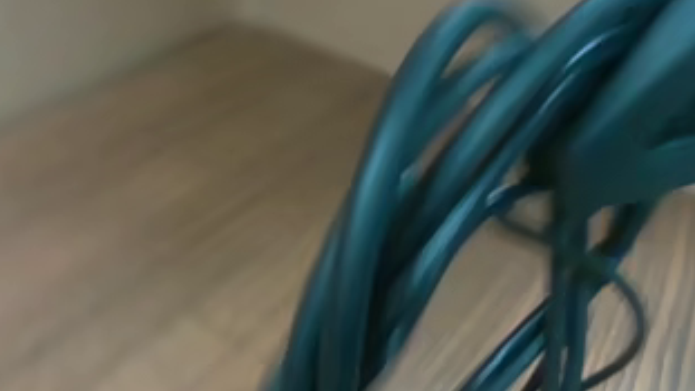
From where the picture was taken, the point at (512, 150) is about 11.3 cm away.
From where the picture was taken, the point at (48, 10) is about 73.7 cm away.
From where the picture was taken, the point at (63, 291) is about 56.3 cm away.
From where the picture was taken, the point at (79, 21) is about 77.4 cm away.
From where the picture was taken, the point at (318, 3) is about 95.0 cm away.
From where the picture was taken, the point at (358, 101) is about 86.8 cm away.
